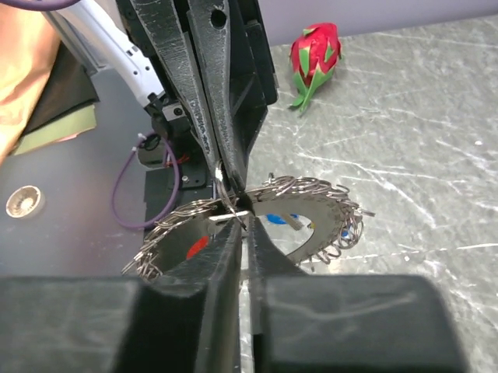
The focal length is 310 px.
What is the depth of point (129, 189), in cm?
56.1
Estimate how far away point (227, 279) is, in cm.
8.3
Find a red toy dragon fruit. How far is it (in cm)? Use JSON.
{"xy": [315, 52], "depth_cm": 56.5}
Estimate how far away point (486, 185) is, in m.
0.49
